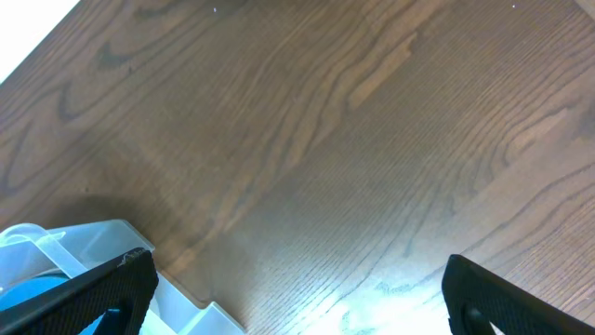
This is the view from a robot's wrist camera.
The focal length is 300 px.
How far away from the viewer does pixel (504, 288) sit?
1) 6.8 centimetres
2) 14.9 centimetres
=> 1
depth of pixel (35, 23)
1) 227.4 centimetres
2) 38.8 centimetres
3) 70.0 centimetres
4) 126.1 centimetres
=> 2
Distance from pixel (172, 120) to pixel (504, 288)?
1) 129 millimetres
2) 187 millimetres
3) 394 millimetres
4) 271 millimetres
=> 3
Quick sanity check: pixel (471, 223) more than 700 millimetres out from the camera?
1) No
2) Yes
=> 1
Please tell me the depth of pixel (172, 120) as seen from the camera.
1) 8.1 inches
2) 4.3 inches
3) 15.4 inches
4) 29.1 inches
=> 3
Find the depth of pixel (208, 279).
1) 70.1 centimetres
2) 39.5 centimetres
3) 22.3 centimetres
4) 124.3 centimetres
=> 2
